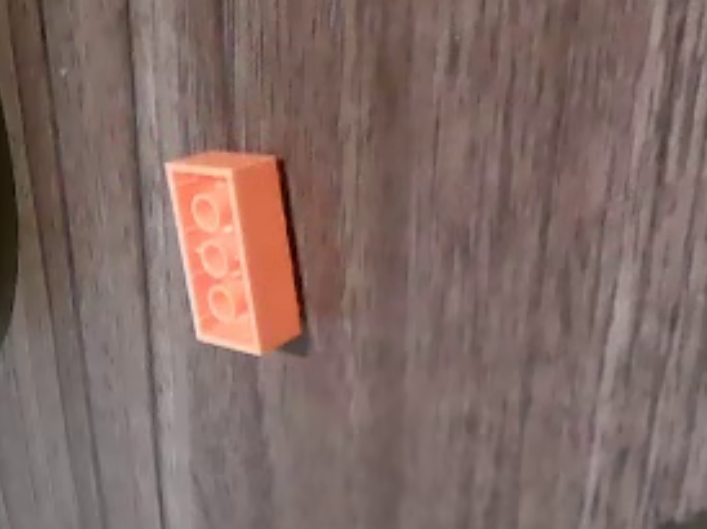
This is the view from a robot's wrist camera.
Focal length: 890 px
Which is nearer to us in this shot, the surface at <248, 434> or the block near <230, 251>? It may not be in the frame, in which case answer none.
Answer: The block near <230, 251>
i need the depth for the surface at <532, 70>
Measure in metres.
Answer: 0.126 metres
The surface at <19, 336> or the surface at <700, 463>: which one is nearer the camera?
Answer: The surface at <700, 463>
